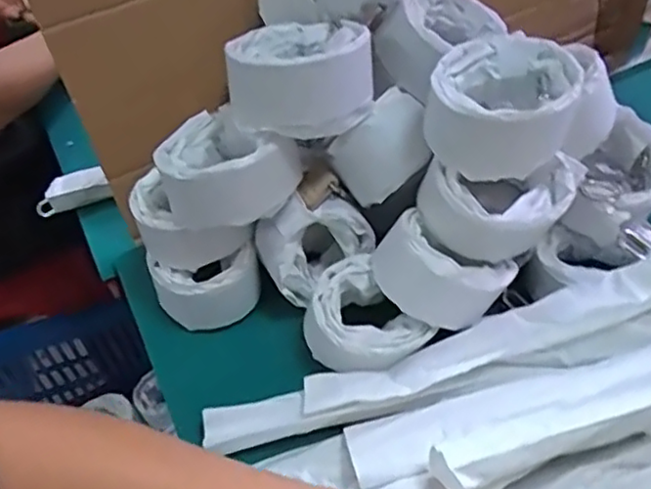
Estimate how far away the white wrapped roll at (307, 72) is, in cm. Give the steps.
Endpoints: (227, 80), (373, 80)
True span ≈ 9.9 cm
Span in pixels = 373 - 227 = 146 px
Focal length ≈ 640 px
Depth = focal length × true span / span in pixels = 640 × 9.9 / 146 = 43.4 cm
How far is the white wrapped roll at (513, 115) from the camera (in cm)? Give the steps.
Endpoints: (425, 106), (578, 106)
True span ≈ 10.4 cm
Span in pixels = 578 - 425 = 153 px
Depth = focal length × true span / span in pixels = 640 × 10.4 / 153 = 43.5 cm
